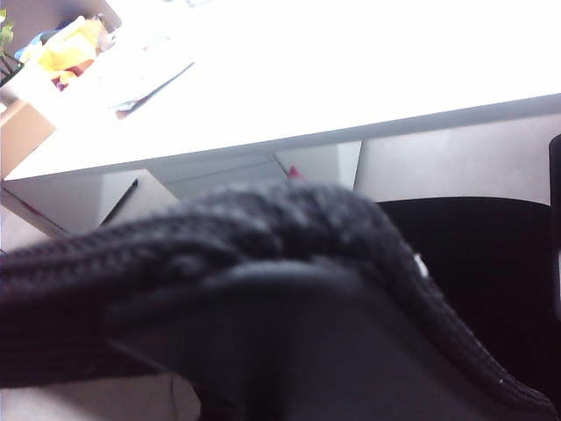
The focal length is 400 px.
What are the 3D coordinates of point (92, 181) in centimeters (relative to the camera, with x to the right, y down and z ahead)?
(-126.3, -17.8, 262.3)

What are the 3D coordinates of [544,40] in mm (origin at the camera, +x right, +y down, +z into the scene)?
(265, -172, 408)

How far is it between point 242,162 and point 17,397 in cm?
186.9

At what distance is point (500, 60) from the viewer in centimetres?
42.0

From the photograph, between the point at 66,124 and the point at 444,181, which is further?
the point at 444,181

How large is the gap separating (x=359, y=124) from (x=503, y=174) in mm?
1127

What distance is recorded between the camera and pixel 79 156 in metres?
0.886

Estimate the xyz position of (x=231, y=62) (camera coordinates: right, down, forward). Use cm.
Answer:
(-10.7, -29.1, 79.4)

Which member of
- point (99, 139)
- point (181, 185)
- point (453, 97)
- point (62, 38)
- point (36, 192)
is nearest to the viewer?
point (453, 97)

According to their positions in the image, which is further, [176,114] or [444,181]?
[444,181]

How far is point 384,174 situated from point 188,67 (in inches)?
37.87

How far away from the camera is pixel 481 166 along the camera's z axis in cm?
143.5

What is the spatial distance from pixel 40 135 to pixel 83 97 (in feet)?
0.555

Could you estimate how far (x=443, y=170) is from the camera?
4.905 feet

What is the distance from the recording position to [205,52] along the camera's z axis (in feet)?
3.006

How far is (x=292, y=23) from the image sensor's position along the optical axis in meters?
0.777

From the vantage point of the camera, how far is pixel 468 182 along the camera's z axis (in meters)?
1.413

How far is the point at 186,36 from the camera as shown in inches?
42.95

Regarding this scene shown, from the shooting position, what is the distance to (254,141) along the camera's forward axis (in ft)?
1.802

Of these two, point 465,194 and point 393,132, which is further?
point 465,194

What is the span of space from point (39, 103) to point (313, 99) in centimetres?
111.9

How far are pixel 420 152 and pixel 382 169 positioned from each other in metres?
0.162

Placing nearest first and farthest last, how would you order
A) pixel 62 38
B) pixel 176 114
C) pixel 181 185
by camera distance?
1. pixel 176 114
2. pixel 181 185
3. pixel 62 38
